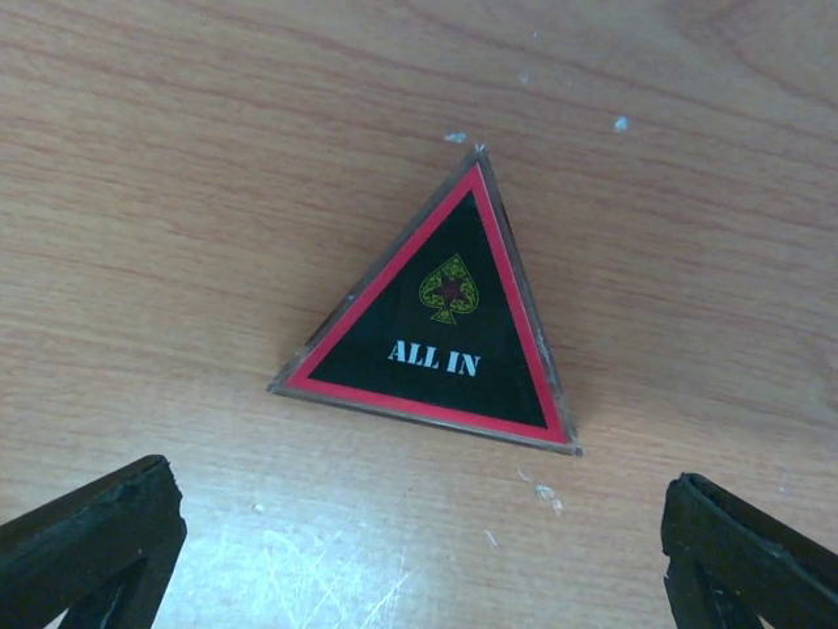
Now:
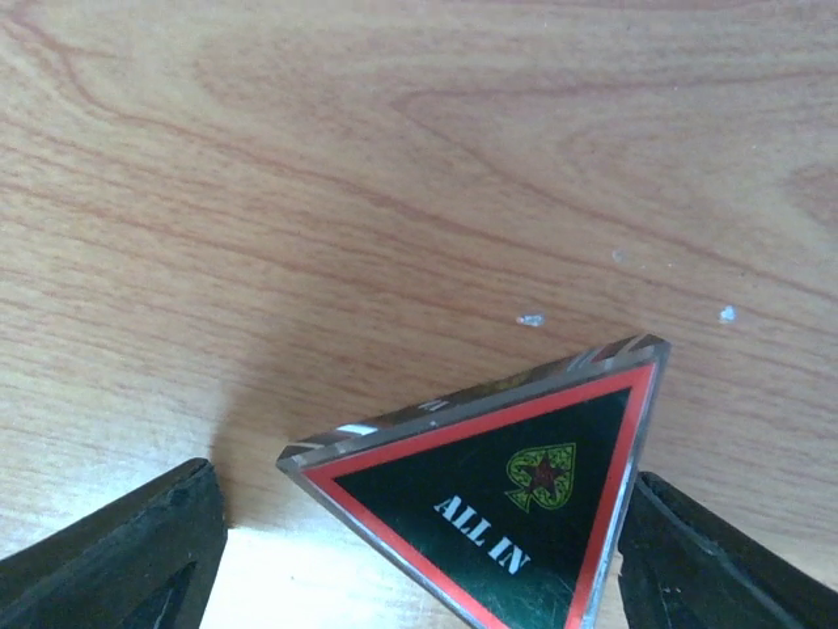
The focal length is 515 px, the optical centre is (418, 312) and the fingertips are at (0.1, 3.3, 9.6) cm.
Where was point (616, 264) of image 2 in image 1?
[523, 86]
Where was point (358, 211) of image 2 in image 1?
[310, 55]
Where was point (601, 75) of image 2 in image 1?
out of view
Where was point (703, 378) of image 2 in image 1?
[605, 180]
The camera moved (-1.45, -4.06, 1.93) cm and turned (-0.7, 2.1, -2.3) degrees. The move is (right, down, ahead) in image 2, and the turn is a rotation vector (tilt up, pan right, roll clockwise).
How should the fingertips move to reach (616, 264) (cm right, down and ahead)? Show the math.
In image 1: (523, 86)
Lens distortion: small
With the camera's turn undone = (523, 86) rotated by (0.7, -2.1, 2.3) degrees = (513, 84)
Shift in y = 84 − 264 = -180 px
Pixels from centre = 84 − 312 = -228 px
Depth = (focal length × move down − pixels from centre × move ahead) ÷ shift = (515 × (-4.06) − (-228) × 1.93) ÷ (-180) = (-2090.9 − (-440.04)) ÷ (-180) = -1650.86 ÷ (-180) = 9.2 cm
Right of the camera = (x − centre x) × depth ÷ focal length = (616 − 418) × 9.2 ÷ 515 = 3.5 cm
Down from the camera = (y − centre y) × depth ÷ focal length = (264 − 312) × 9.2 ÷ 515 = -0.9 cm
From the fingertips = (right, down, depth) − fingertips = (3.5, -0.9, 9.2) − (0.1, 3.3, 9.6) = (3.4, -4.2, -0.4) cm
Between the fingers? no
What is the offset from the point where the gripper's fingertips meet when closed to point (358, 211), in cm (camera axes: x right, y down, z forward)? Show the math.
In image 1: (310, 55)
Lens distortion: small
With the camera's turn undone = (310, 55) rotated by (0.7, -2.1, 2.3) degrees = (300, 40)
Shift in y = 40 − 211 = -171 px
Pixels from centre = 40 − 312 = -272 px
Depth = (focal length × move down − pixels from centre × move ahead) ÷ shift = (515 × (-4.06) − (-272) × 1.93) ÷ (-171) = (-2090.9 − (-524.96)) ÷ (-171) = -1565.94 ÷ (-171) = 9.2 cm
Right of the camera = (x − centre x) × depth ÷ focal length = (358 − 418) × 9.2 ÷ 515 = -1.1 cm
Down from the camera = (y − centre y) × depth ÷ focal length = (211 − 312) × 9.2 ÷ 515 = -1.8 cm
From the fingertips = (right, down, depth) − fingertips = (-1.1, -1.8, 9.2) − (0.1, 3.3, 9.6) = (-1.2, -5.1, -0.4) cm
Between the fingers? no
